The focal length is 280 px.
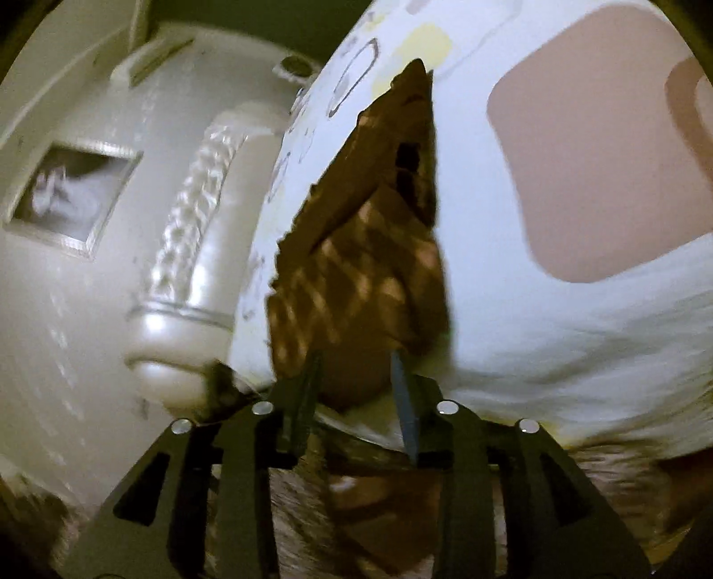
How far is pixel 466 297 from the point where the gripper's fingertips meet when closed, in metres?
0.10

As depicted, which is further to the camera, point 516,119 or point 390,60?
point 390,60

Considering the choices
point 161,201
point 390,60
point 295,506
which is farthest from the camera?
point 161,201

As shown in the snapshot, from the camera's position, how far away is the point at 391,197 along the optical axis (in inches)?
8.93

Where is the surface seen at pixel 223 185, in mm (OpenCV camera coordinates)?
(-767, -594, 1385)

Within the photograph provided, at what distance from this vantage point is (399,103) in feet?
0.94

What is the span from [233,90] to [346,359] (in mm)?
2708

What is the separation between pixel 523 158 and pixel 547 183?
0.103 feet

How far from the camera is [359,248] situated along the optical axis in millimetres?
270

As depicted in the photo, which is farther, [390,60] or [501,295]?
[390,60]

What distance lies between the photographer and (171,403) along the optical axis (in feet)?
3.42

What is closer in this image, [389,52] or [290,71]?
[389,52]

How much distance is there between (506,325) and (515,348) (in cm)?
1.5

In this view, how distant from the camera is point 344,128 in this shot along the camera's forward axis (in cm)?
54.6

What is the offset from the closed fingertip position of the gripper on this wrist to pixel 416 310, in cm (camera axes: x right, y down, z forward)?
(4.5, -1.9, 7.7)

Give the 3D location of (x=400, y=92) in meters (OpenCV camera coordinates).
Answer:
(0.057, -0.249, 0.284)

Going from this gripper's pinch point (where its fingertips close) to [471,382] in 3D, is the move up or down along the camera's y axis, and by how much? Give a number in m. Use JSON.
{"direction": "down", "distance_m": 0.026}

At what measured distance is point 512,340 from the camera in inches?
5.65

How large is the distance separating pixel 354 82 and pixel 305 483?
929 millimetres

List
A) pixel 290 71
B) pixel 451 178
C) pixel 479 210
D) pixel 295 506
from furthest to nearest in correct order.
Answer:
pixel 290 71 → pixel 295 506 → pixel 451 178 → pixel 479 210

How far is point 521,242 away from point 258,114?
2.05 metres

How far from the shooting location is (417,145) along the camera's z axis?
0.25 metres

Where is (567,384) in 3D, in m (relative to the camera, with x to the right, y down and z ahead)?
(0.110, 0.050, 0.105)

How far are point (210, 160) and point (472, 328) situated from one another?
1.80m

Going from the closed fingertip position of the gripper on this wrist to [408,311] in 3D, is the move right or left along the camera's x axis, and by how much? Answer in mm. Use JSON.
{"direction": "right", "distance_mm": 39}

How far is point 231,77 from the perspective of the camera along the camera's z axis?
190.0 centimetres

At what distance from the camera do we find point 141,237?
1.32 m
